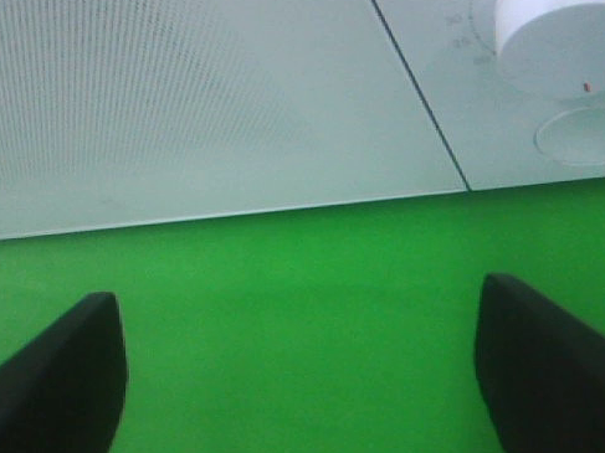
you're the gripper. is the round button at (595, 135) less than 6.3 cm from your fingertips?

No.

